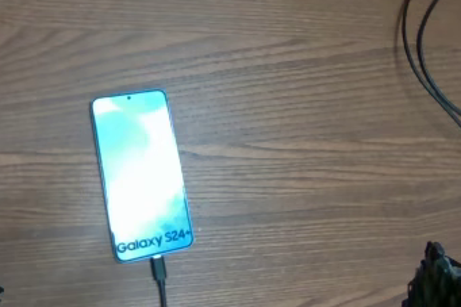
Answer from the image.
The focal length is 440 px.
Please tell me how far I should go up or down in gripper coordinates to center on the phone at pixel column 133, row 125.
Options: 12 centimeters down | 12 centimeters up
12 centimeters down
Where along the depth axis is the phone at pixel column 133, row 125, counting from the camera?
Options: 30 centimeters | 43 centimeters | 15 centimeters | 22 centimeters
43 centimeters
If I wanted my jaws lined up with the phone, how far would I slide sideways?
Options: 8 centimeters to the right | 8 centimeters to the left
8 centimeters to the left
